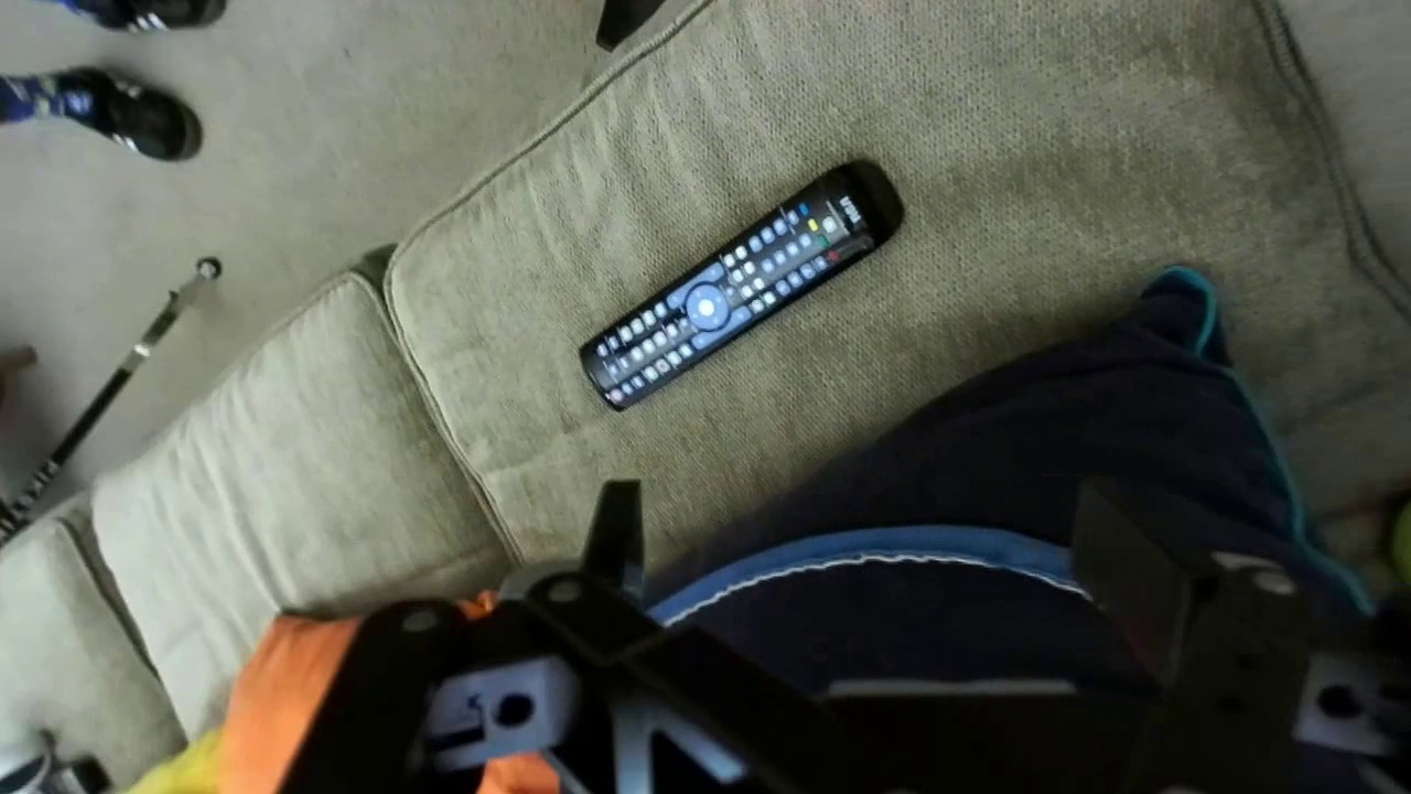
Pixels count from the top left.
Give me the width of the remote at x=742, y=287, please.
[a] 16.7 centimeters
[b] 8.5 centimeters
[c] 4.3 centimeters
c
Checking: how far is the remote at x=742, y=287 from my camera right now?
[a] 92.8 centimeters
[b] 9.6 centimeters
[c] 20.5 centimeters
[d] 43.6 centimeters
d
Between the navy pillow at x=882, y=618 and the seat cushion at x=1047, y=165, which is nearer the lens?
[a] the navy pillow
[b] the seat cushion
a
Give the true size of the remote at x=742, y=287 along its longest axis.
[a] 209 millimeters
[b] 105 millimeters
a
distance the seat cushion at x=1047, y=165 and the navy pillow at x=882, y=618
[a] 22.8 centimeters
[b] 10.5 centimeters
a
